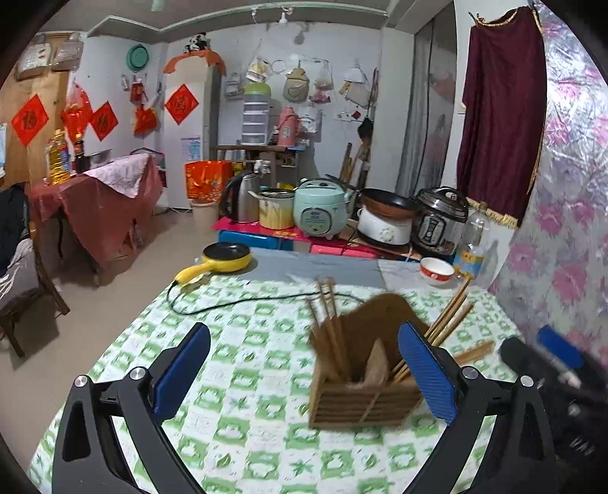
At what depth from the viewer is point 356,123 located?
200.0 cm

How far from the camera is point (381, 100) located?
1701 millimetres

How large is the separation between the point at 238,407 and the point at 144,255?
1.74m

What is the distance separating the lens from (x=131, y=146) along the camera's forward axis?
192.0 centimetres

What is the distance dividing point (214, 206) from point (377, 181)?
153.0 cm

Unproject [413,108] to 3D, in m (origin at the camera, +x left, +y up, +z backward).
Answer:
(-1.021, 1.418, -1.690)

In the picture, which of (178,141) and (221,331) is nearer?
(221,331)

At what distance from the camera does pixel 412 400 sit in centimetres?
23.3

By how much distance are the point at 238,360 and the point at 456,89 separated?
5.087 feet

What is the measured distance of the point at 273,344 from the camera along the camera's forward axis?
0.41 meters

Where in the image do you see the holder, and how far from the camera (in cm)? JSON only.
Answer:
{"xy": [361, 399], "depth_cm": 22.7}

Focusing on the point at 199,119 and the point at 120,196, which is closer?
the point at 120,196

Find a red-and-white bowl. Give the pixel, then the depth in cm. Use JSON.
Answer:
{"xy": [437, 271], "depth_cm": 66.3}

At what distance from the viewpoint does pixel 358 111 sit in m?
1.93

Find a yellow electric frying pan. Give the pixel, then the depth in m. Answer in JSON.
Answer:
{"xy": [224, 258], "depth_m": 0.638}

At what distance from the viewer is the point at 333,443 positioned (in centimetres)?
24.0

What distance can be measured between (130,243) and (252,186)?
1.32 metres

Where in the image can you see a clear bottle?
[471,243]

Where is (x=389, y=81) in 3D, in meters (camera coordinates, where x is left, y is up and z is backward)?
(-0.773, 1.630, -1.583)

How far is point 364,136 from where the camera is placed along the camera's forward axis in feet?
6.59
